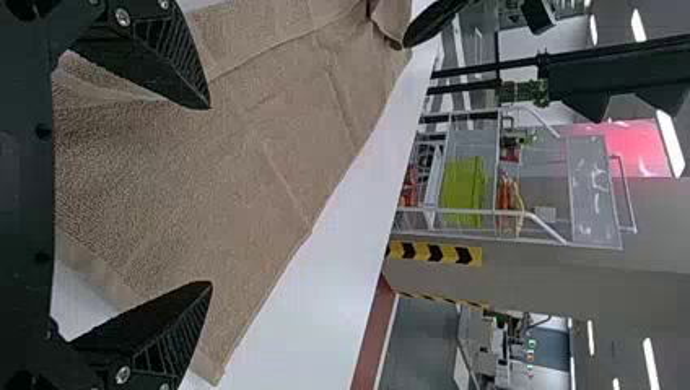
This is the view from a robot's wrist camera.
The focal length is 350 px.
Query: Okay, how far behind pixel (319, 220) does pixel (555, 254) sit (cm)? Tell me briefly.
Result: Looks like 159 cm.
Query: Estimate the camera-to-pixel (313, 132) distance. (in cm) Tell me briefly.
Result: 46 cm, roughly.
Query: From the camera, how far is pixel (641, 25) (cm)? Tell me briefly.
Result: Somewhere near 549 cm.
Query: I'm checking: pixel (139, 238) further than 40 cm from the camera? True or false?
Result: False
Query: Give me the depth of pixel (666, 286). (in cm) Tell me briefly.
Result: Approximately 193 cm.
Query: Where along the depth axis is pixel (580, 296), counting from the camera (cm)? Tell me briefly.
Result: Looks like 226 cm.
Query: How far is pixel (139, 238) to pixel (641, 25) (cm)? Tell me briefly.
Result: I'd say 753 cm.
